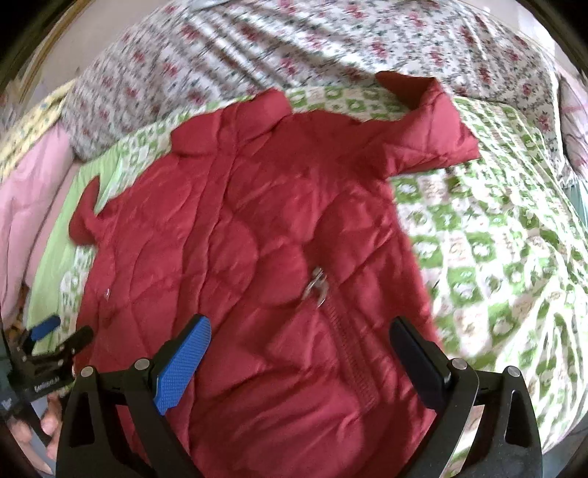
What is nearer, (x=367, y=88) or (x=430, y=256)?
(x=430, y=256)

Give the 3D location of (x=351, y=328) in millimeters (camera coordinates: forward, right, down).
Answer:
(164, 41, 59)

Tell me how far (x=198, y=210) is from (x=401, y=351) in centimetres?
29.2

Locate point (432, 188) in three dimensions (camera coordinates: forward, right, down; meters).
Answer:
(0.250, 0.176, -0.082)

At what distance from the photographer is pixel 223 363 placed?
16.7 cm

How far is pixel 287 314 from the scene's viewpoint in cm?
17.9

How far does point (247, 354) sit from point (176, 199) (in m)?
0.251

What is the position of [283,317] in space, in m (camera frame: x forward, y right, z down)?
(0.177, -0.012, 0.053)

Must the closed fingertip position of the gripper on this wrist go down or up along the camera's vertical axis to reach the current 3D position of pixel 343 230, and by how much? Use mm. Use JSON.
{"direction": "up", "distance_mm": 56}

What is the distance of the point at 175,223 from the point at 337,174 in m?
0.223

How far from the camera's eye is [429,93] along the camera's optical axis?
19.1 centimetres

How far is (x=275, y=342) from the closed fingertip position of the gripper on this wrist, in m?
0.045

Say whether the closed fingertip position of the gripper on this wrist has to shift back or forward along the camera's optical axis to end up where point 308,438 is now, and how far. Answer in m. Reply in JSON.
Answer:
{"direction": "back", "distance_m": 0.020}

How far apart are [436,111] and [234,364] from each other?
335mm

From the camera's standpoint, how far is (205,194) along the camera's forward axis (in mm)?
306

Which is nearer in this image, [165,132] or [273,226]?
[273,226]

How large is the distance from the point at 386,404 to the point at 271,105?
1.475 ft

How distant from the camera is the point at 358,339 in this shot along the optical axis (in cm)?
15.7

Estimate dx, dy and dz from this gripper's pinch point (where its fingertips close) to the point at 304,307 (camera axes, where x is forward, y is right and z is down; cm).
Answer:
(5.0, 0.4, 0.9)

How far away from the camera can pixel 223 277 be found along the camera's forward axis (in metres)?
0.220

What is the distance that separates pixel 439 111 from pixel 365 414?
0.313m

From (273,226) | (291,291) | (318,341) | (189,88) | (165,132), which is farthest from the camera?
(165,132)

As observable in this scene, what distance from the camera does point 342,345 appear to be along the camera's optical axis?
0.518 ft

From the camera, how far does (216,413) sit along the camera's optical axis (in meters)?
0.143

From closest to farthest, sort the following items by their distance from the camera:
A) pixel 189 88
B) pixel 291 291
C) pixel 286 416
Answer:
pixel 286 416 < pixel 291 291 < pixel 189 88

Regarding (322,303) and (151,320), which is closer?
(322,303)

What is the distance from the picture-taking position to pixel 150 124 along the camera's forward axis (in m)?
0.450
